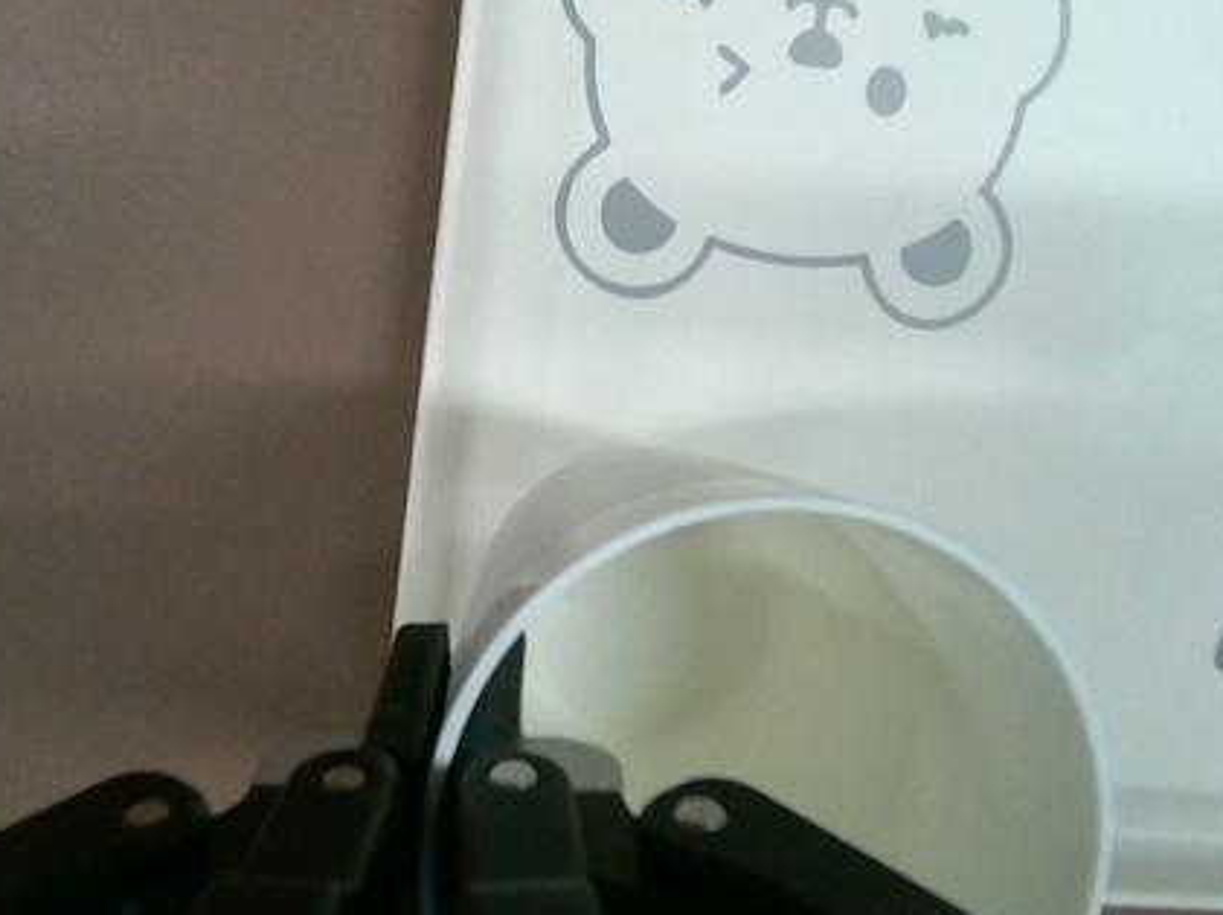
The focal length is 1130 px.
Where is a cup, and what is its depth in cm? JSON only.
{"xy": [721, 620], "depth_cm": 21.0}
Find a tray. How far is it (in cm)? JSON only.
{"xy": [945, 149], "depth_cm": 22.5}
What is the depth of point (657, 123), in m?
0.218
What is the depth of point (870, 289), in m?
0.226
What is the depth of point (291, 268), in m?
0.216
